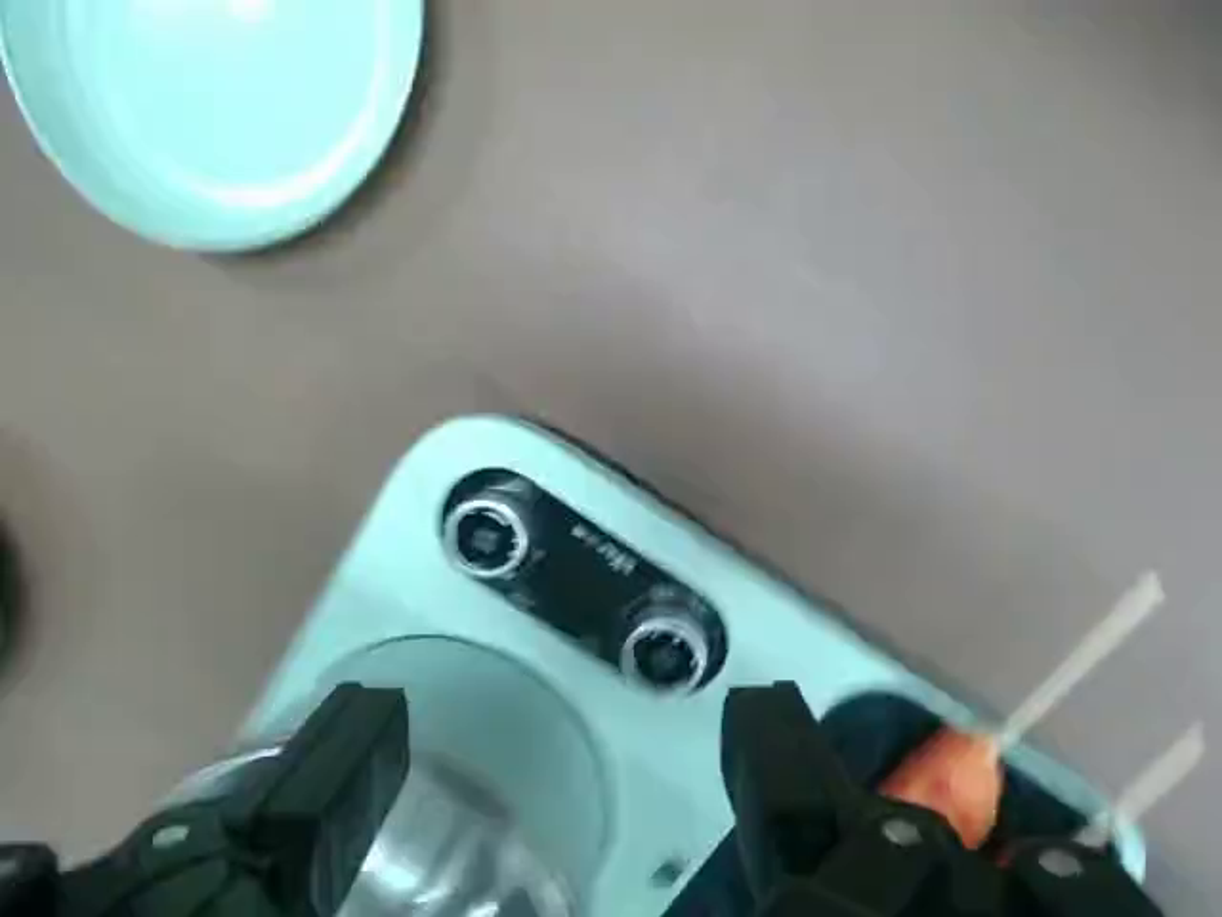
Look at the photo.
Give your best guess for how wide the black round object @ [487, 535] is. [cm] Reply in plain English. The black round object @ [487, 535] is approximately 3.3 cm in width.
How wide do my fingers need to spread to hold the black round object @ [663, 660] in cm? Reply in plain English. For the black round object @ [663, 660], the width is 2.4 cm.
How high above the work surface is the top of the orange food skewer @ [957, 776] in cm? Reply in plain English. The top of the orange food skewer @ [957, 776] is 7.3 cm above the work surface.
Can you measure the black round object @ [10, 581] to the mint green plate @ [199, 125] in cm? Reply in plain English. The straight-line distance between the black round object @ [10, 581] and the mint green plate @ [199, 125] is 27.2 cm.
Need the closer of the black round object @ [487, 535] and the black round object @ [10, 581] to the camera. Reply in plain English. Out of the black round object @ [487, 535] and the black round object @ [10, 581], closest to the camera is the black round object @ [487, 535].
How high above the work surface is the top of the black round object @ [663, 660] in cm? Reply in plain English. The top of the black round object @ [663, 660] is 7.6 cm above the work surface.
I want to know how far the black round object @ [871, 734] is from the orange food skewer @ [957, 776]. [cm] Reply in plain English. The Euclidean distance from the black round object @ [871, 734] to the orange food skewer @ [957, 776] measures 3.4 cm.
